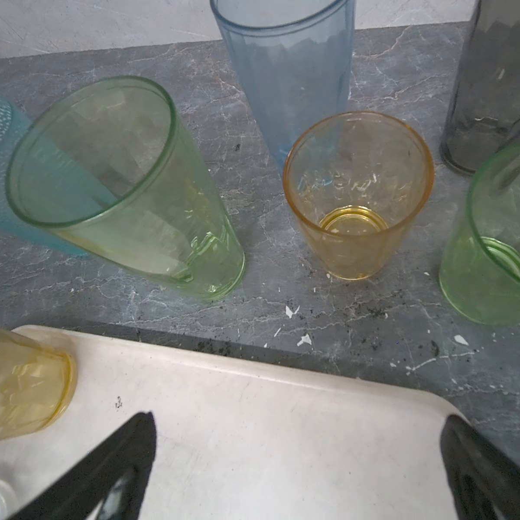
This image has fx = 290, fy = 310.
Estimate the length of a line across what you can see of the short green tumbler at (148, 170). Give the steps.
True size ~ 7.3 cm
Edges: (107, 259), (176, 111)
Size in the image = sqrt((176 - 107)**2 + (259 - 111)**2) = 163 px
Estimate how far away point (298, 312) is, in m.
0.23
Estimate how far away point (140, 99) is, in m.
0.15
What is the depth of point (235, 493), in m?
0.19
